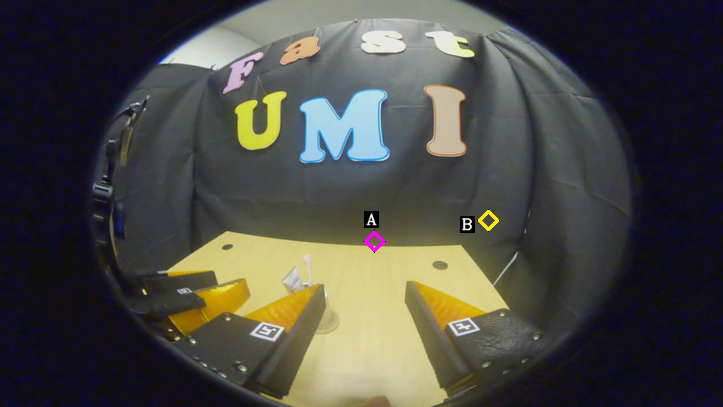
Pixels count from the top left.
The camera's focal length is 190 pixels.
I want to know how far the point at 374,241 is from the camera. ~718 millimetres
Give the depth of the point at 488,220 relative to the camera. ~560 millimetres
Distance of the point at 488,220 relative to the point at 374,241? ~461 millimetres
